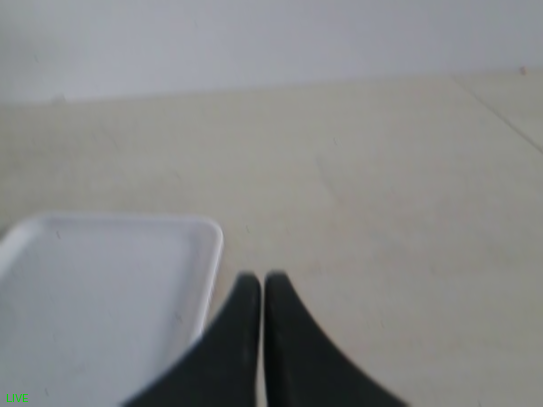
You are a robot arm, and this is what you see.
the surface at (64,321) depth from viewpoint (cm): 32.8
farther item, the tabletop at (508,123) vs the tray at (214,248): tabletop
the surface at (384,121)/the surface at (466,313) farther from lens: surface at (384,121)
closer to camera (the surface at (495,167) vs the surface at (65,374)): surface at (65,374)
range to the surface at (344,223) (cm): 40.5
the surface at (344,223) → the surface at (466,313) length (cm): 12.5
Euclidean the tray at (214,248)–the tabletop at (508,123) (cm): 40.3
